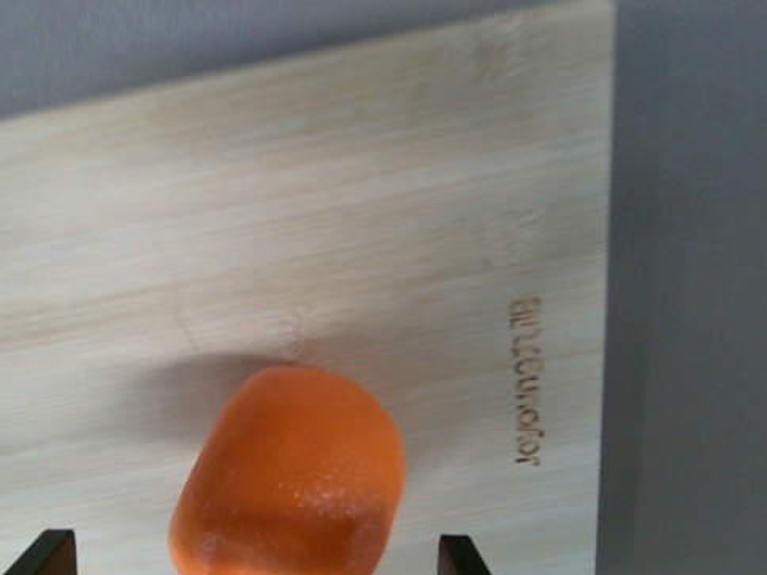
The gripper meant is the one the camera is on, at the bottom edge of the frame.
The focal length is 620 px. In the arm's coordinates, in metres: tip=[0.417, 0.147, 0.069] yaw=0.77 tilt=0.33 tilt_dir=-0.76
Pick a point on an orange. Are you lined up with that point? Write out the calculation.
Orange: at (289, 499)
Where the gripper would land: (257, 568)
Error right in the image ≈ 0.010 m
Error up in the image ≈ 0.023 m
Image right, in the arm's axes = (cos(yaw), sin(yaw)) = (cos(0.77), sin(0.77)) = (0.718, 0.696)
Image up, in the arm's axes = (-sin(yaw), cos(yaw)) = (-0.696, 0.718)
Move = error right · image right + error up · image up = 0.010 · (0.718, 0.696) + 0.023 · (-0.696, 0.718) = (-0.009, 0.023) m
New position = tip + move = (0.417, 0.147) + (-0.009, 0.023) = (0.408, 0.170) m
Length of the move = √((-0.009)² + 0.023²) = 0.025 m
Lined up (within 0.02 m)? 0.025 ≥ 0.02, so no
